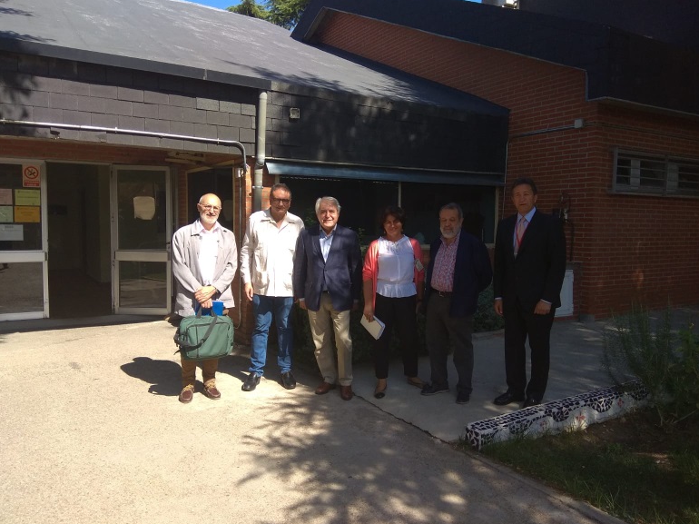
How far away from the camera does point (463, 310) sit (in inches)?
190

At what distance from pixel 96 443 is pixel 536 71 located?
25.7 ft

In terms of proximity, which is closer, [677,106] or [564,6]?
[677,106]

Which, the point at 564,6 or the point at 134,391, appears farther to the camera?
the point at 564,6

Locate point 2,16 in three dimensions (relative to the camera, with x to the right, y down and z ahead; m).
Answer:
(-4.13, -2.91, 6.88)

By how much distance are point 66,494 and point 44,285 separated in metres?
5.34

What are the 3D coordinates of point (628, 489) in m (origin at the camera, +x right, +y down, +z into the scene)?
(1.73, 1.40, 3.61)

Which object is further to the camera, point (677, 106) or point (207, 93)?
point (677, 106)

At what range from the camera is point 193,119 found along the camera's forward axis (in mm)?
6390

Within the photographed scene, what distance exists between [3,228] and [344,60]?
711 cm

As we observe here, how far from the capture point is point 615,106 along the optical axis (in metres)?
8.15

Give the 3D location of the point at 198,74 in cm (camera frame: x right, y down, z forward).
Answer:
(-164, -204, 630)

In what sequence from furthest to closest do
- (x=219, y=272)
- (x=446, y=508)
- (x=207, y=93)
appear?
(x=207, y=93) → (x=219, y=272) → (x=446, y=508)

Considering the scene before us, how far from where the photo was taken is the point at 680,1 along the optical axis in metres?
10.1

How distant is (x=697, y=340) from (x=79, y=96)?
5.98m

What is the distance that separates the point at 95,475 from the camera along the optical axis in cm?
365

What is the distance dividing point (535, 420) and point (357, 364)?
223cm

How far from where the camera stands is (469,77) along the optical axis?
10.2 meters

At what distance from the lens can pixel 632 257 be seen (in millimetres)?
8630

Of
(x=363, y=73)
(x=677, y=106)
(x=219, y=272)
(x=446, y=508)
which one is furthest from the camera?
(x=363, y=73)

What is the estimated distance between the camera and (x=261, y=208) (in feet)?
21.7

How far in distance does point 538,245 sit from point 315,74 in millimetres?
5217

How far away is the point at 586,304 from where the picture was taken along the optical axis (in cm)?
826
